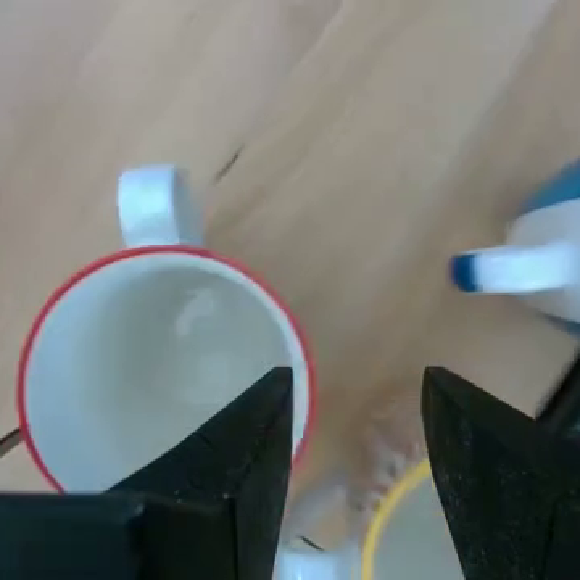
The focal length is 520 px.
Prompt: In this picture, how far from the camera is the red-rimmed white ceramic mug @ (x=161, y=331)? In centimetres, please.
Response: It's 25.3 centimetres away.

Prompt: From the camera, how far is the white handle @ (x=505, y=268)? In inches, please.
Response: The white handle @ (x=505, y=268) sits about 7.1 inches away.

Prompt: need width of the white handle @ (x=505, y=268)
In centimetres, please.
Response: Maybe 1.6 centimetres.

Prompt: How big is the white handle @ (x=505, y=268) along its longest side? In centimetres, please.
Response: I make the white handle @ (x=505, y=268) about 4.1 centimetres.

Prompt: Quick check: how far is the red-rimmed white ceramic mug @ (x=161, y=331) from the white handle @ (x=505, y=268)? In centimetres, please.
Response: Estimated: 15.9 centimetres.

